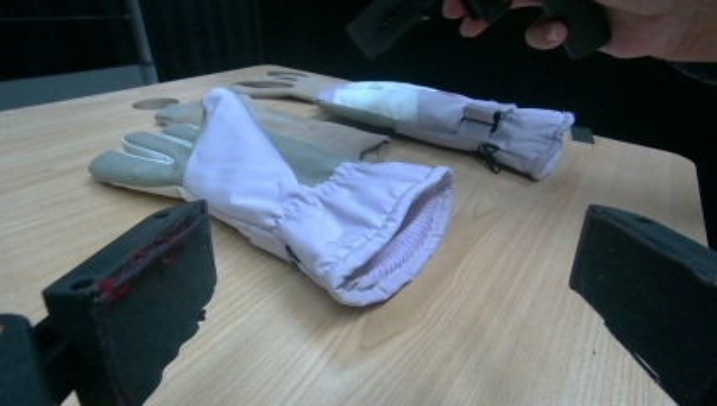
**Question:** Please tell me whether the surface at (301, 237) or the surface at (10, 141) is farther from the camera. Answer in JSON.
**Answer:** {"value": "surface at (10, 141)"}

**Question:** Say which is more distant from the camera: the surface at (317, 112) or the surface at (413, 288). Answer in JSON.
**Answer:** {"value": "surface at (317, 112)"}

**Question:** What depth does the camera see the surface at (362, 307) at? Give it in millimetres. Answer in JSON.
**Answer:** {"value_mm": 175}

